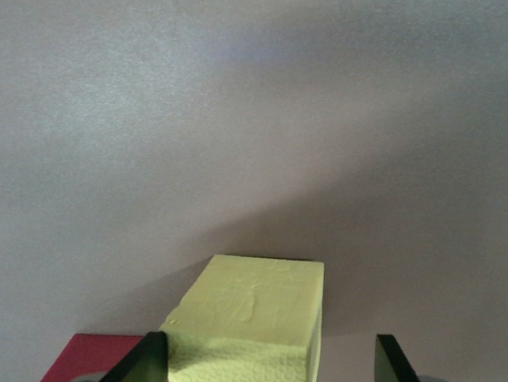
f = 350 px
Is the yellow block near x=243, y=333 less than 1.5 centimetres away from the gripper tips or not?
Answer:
No
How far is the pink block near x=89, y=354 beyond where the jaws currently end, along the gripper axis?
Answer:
1.5 inches
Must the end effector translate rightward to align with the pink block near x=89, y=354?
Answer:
No
